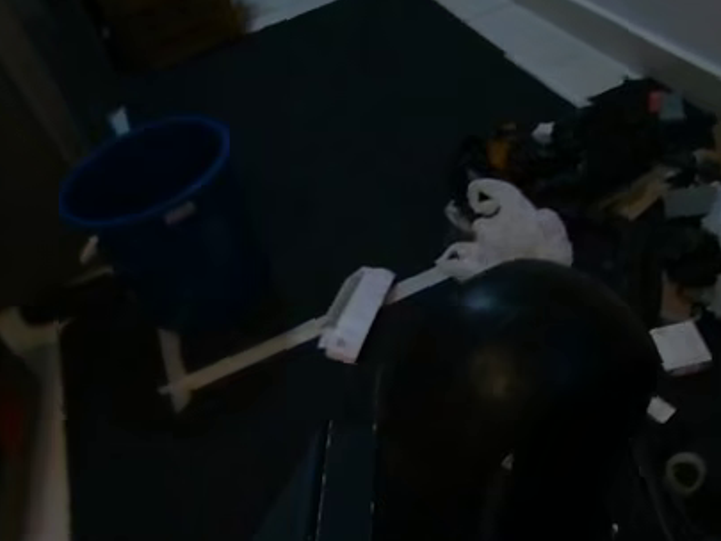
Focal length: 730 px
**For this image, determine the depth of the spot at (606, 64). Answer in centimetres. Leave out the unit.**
124.2

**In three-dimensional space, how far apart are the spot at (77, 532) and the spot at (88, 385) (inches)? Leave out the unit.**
8.7

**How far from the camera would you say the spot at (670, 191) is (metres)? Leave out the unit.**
0.930

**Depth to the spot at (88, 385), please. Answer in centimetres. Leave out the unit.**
97.2

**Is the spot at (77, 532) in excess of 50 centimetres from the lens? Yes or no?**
yes

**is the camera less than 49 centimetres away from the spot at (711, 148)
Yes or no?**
no

